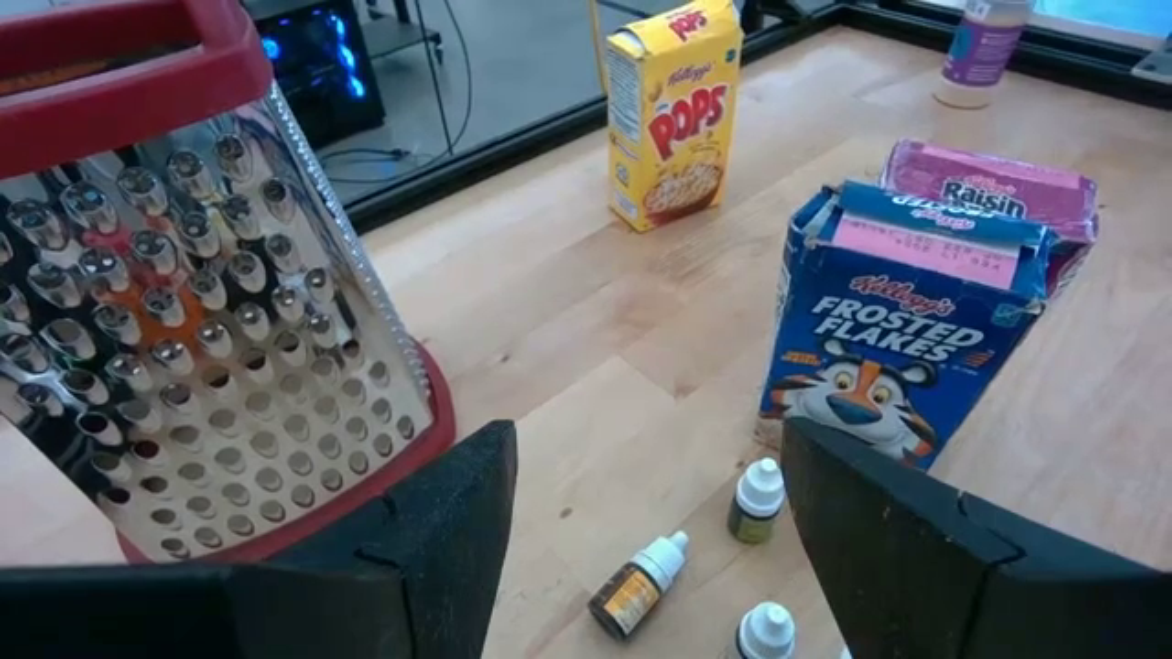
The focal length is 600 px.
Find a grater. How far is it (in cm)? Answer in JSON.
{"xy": [226, 392], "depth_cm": 20.8}
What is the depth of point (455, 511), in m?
0.073
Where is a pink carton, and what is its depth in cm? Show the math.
Position in the image: (982, 182)
Edge pixels: (926, 142), (1088, 249)
Apparent size = √((1088 - 926)² + (249 - 142)²) = 194 px
True size ≈ 6.9 cm
Distance from the camera = focal length × true size / apparent size = 600 × 6.9 / 194 = 21.3 cm
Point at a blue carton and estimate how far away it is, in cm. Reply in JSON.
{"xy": [912, 273], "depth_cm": 18.8}
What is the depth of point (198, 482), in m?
0.224
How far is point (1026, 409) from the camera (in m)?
0.291
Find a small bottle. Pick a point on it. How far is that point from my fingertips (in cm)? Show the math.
Where the fingertips would meet: at (646, 439), depth ≈ 11.0 cm
Small bottle: at (636, 586), depth ≈ 22.2 cm
Ahead = object depth - fingertip depth = 22.2 - 11.0 = 11.2 cm
Right of the fingertips ≈ 0.7 cm
Down from the fingertips ≈ 7.5 cm
Total distance = √(ahead² + right² + down²) = √(11.2² + 0.7² + 7.5²) = 13.5 cm
